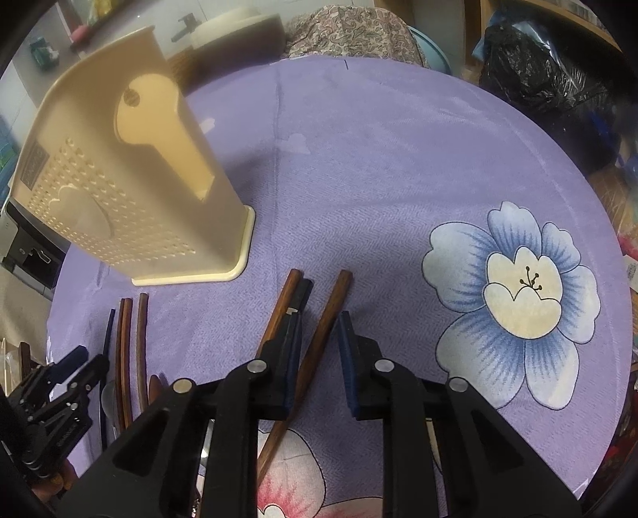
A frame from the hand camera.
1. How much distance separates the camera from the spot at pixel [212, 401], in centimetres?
6.2 cm.
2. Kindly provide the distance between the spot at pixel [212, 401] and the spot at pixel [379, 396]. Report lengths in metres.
My estimate is 0.052 m.
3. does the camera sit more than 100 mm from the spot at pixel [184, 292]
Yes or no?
Yes
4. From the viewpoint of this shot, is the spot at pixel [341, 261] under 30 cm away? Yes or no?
Yes
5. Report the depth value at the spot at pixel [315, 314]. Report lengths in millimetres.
It's 134 mm away.
